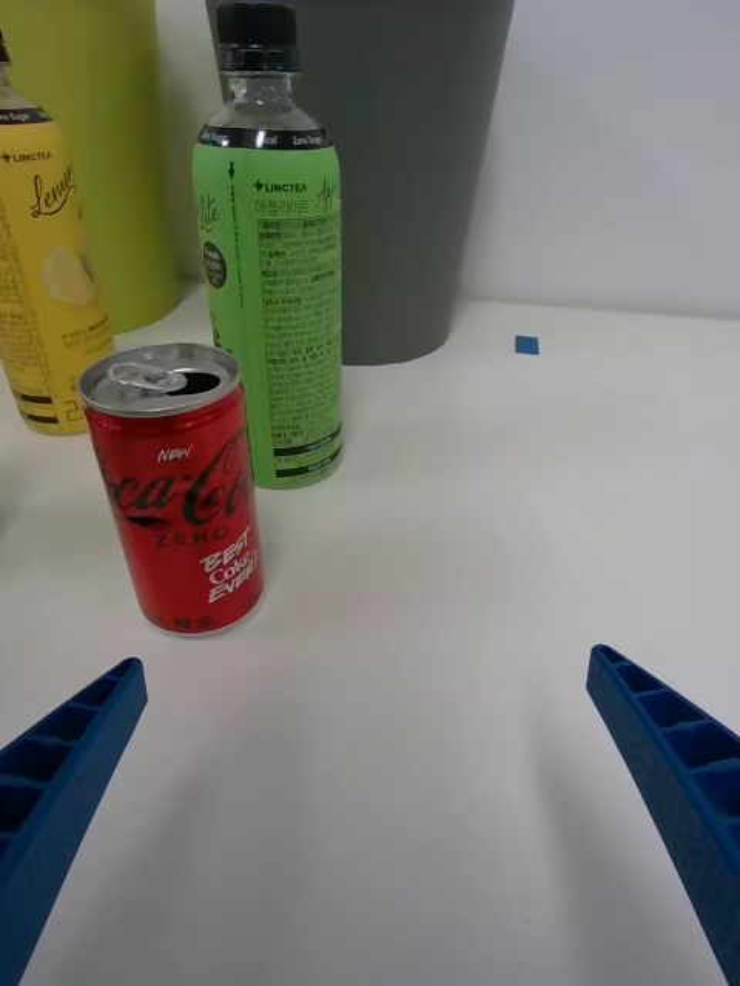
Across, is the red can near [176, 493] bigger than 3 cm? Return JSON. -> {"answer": true}
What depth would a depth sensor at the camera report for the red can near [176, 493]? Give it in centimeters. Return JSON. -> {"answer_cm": 19.9}
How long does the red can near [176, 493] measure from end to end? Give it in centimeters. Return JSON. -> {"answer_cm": 11.1}
